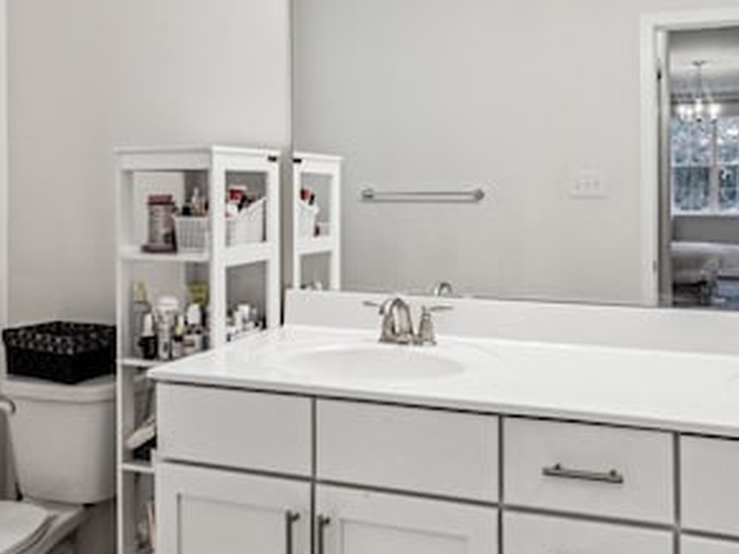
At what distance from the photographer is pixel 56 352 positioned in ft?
7.22

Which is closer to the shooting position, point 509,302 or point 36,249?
point 509,302

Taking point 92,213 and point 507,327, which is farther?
point 92,213

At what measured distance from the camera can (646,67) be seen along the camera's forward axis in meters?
1.72

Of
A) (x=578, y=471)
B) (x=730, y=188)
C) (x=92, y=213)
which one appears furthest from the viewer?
(x=92, y=213)

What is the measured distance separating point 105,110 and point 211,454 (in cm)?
125

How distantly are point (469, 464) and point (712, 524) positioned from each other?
42 centimetres

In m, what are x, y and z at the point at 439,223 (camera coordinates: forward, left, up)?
(1.99, -0.19, 0.14)

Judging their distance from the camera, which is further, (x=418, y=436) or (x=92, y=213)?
(x=92, y=213)

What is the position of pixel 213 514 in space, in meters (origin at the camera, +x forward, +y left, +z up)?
(1.67, 0.31, -0.48)

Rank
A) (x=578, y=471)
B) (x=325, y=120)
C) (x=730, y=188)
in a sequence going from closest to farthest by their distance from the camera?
(x=578, y=471) → (x=730, y=188) → (x=325, y=120)

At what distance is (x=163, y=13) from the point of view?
7.60 feet

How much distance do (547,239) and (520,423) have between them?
635 mm

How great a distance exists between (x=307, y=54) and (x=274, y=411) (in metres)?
1.02

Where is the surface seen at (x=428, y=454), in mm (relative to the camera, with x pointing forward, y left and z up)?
(1446, -116, -322)

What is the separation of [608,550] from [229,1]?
5.69 feet

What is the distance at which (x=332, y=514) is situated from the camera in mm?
1539

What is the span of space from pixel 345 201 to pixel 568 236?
2.00 feet

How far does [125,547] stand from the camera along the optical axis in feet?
6.92

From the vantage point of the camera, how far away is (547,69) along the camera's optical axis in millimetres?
1829

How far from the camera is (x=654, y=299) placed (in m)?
1.76

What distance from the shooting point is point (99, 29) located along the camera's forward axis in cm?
242

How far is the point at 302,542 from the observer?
1.57 m
